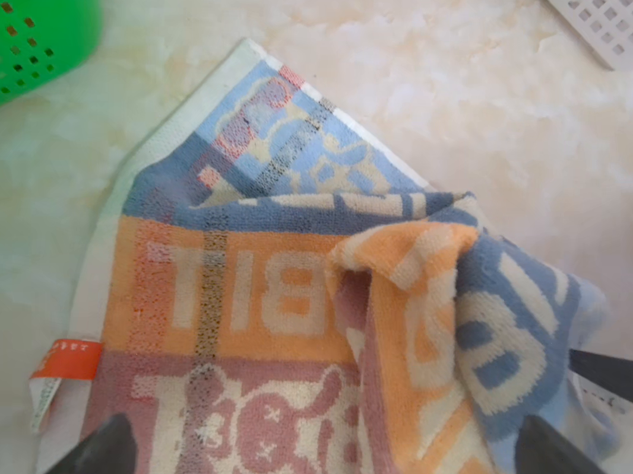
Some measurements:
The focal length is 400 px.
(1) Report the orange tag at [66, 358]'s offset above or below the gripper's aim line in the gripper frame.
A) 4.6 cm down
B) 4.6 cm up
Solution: A)
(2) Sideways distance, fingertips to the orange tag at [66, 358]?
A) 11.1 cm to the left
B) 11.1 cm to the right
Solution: A)
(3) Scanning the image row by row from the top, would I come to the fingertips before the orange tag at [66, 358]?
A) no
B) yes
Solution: A)
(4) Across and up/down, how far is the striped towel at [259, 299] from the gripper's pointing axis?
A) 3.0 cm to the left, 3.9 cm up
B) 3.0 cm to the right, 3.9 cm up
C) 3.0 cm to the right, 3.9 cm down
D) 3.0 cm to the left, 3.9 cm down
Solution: D)
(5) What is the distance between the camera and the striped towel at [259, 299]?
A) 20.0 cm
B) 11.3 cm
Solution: A)
